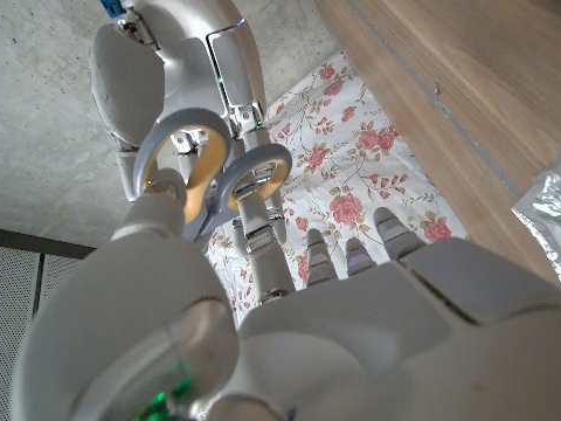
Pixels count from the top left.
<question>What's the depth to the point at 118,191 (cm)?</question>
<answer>Approximately 119 cm.</answer>
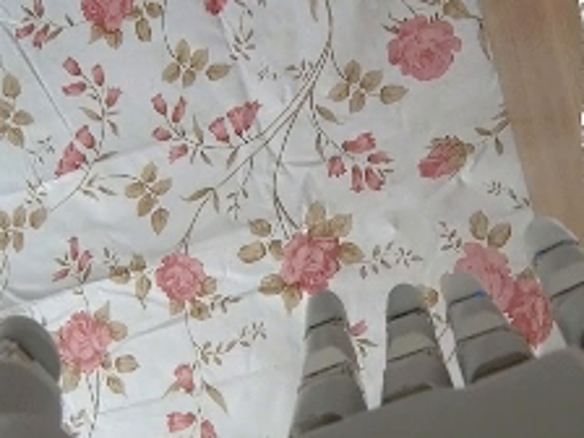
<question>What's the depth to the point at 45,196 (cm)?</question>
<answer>Approximately 63 cm.</answer>
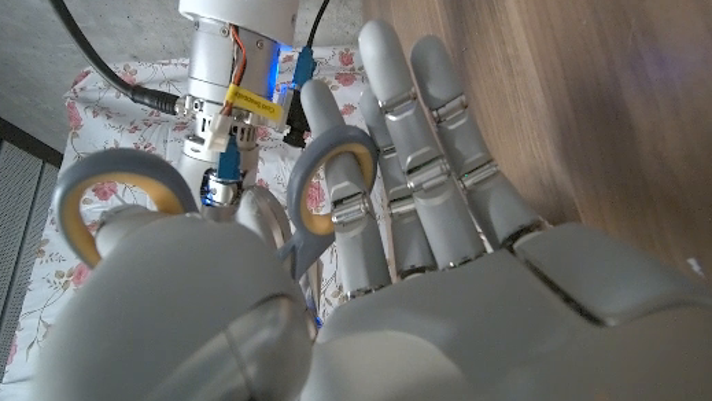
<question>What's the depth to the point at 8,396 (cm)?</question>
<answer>Approximately 66 cm.</answer>
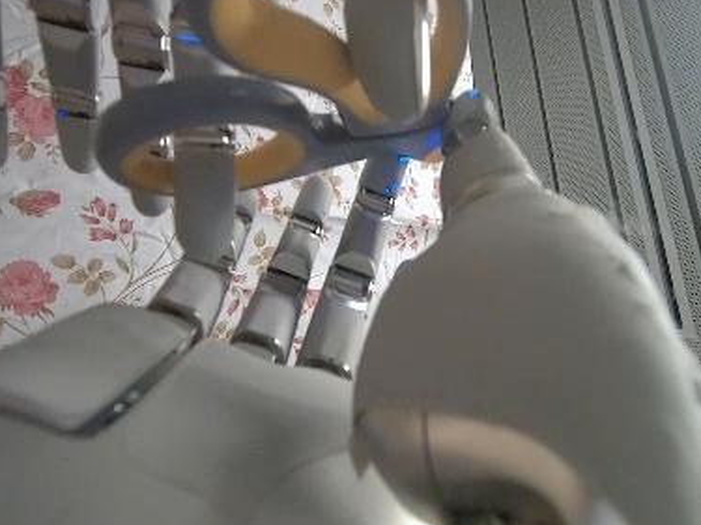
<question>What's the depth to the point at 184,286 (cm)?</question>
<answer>Approximately 11 cm.</answer>
